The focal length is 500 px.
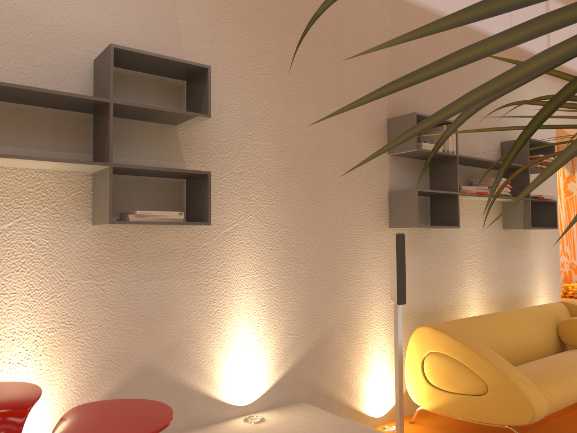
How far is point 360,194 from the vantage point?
3.42 m

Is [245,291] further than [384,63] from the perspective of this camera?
No

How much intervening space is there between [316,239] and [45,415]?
174 centimetres

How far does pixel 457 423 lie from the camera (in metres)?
3.47

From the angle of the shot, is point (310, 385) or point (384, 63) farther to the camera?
point (384, 63)

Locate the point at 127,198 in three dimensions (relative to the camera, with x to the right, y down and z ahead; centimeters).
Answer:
(-79, -9, 245)

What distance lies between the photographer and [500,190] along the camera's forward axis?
170 cm

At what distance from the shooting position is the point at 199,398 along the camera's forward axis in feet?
8.66

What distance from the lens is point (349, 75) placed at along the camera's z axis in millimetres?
3398

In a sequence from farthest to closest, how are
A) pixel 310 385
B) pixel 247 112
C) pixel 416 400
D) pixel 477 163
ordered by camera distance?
pixel 477 163 > pixel 416 400 > pixel 310 385 > pixel 247 112

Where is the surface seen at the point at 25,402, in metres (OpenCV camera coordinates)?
(-0.89, 0.63, 1.69)

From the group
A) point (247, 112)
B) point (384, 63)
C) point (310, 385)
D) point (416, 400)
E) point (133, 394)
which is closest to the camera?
point (133, 394)

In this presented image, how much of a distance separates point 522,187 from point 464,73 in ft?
3.64

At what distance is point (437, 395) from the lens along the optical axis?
127 inches

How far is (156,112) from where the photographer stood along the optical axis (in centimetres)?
234

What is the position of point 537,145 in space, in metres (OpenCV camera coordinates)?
(2.30, -0.66, 4.60)

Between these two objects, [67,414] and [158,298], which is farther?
[158,298]

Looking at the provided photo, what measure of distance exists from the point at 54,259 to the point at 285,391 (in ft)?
4.99

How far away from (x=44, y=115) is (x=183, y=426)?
5.46 feet

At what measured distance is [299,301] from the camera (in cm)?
306

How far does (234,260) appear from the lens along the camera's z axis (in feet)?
9.19

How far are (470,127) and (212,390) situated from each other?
3.01 meters

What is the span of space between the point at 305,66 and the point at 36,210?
181cm
